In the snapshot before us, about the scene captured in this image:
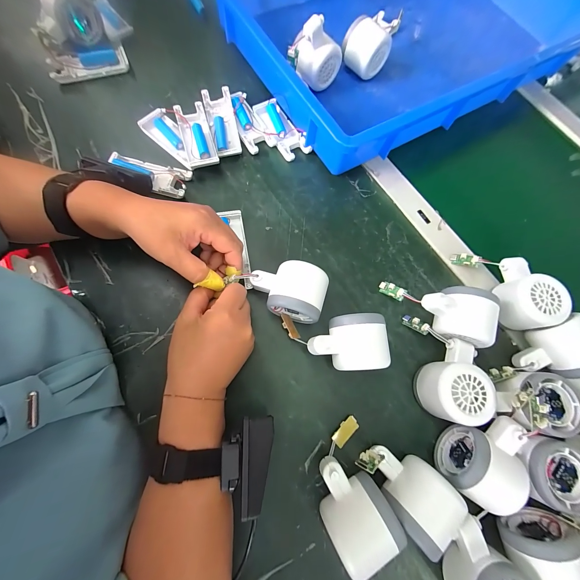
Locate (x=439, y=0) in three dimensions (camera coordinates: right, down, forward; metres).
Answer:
(0.269, -0.519, 0.463)

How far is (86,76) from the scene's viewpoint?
0.374 meters

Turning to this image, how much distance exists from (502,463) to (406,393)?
0.308 ft

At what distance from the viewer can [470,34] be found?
0.458 meters

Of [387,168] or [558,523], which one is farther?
[387,168]

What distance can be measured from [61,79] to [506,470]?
710mm

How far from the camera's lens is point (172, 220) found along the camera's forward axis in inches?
9.52

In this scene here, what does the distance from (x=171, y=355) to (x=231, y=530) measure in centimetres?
15.8

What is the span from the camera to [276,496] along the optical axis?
253 millimetres

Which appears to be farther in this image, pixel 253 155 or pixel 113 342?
pixel 253 155

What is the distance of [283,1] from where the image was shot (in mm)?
428

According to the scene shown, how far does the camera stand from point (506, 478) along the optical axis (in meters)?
0.231

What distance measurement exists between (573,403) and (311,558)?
0.295m

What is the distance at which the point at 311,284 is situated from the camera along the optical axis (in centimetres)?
27.3

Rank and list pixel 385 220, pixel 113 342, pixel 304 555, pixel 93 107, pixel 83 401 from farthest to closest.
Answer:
pixel 93 107
pixel 385 220
pixel 113 342
pixel 304 555
pixel 83 401

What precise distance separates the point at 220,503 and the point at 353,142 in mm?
376

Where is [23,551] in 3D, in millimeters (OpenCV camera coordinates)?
(-152, 149, 147)

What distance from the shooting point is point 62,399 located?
0.203 m

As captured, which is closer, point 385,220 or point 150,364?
point 150,364

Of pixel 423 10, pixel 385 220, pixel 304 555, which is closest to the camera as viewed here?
pixel 304 555

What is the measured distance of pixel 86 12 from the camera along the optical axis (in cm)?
36.7

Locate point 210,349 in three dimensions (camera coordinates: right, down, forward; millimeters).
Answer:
(-71, 54, 231)

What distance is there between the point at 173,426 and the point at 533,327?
386 mm
